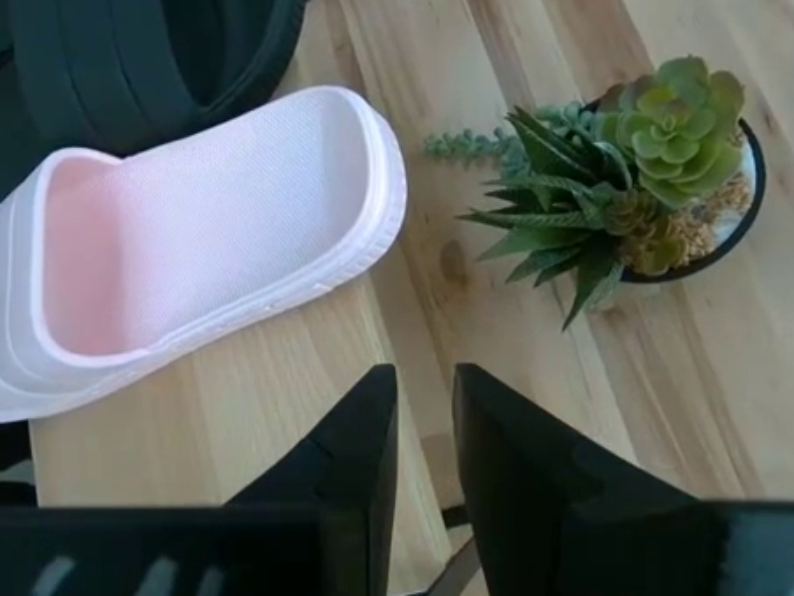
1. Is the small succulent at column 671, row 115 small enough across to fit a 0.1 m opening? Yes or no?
yes
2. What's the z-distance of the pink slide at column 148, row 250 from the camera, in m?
~0.248 m
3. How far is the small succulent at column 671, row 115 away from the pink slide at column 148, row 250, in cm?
~24.7 cm
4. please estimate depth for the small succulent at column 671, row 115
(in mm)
~265 mm
